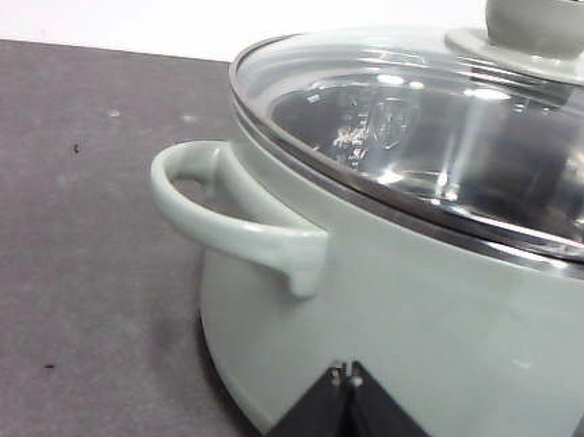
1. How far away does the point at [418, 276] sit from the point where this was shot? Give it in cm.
about 18.6 centimetres
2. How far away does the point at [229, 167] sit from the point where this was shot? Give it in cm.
about 23.6 centimetres
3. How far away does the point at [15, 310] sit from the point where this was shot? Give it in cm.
about 32.6 centimetres
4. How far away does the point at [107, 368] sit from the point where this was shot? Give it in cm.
about 29.9 centimetres
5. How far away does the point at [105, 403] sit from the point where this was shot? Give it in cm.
about 28.0 centimetres
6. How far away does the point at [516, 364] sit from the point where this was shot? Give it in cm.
about 18.4 centimetres
